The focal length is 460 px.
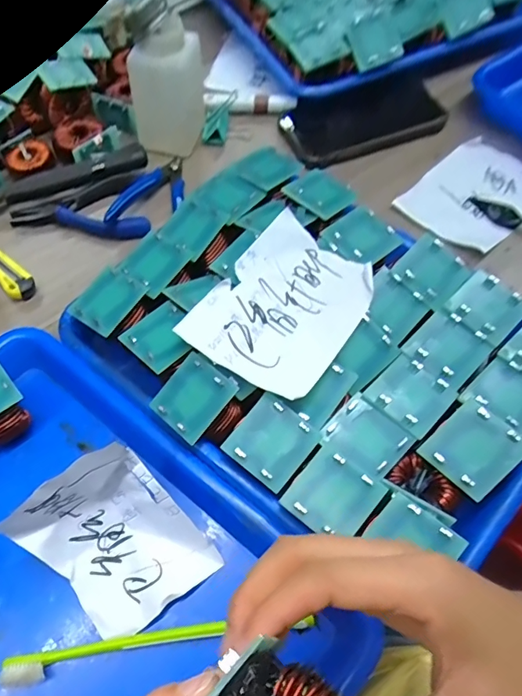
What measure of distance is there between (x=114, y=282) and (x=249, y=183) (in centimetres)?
14.3

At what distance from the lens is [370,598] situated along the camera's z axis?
0.468 feet

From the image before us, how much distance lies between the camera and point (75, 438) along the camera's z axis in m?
0.319

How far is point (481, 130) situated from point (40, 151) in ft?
1.484

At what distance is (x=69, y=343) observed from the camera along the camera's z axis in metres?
0.334

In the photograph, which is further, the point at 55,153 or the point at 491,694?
the point at 55,153

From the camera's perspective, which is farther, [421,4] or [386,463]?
[421,4]

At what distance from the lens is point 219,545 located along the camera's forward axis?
0.925ft

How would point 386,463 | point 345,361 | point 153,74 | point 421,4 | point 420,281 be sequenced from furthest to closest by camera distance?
1. point 421,4
2. point 153,74
3. point 420,281
4. point 345,361
5. point 386,463

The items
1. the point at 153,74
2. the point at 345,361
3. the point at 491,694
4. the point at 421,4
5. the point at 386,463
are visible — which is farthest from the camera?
the point at 421,4

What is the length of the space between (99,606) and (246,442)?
14.0 centimetres

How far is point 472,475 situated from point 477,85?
451 mm

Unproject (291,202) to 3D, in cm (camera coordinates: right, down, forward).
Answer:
(2.1, -10.8, 40.0)

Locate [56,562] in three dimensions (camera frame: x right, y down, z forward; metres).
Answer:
(-0.128, 0.135, 0.253)

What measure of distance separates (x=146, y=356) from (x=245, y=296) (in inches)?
3.10

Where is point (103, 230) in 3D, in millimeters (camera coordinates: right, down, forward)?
(-144, -100, 428)

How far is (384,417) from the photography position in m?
0.293

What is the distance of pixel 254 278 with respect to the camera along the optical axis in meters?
0.336

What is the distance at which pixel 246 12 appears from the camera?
0.600m

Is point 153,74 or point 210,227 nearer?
point 210,227

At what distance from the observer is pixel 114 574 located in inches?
10.25

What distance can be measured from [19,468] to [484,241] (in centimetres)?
46.5

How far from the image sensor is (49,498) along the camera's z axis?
0.236 metres
